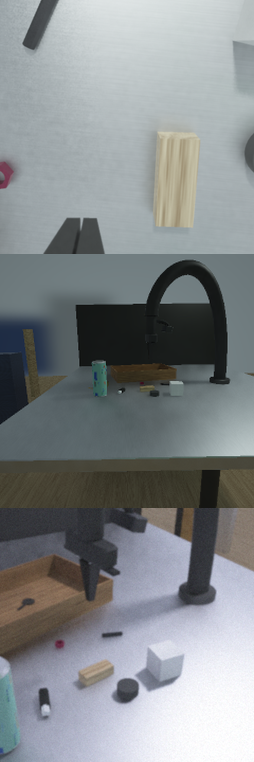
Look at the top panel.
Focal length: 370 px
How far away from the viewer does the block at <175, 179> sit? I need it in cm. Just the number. 23.0
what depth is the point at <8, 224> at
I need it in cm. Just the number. 25.5
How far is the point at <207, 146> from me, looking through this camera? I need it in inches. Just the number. 9.6
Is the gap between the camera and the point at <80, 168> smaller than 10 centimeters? no
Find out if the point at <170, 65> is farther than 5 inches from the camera yes
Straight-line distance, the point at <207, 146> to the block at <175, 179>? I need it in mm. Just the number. 33
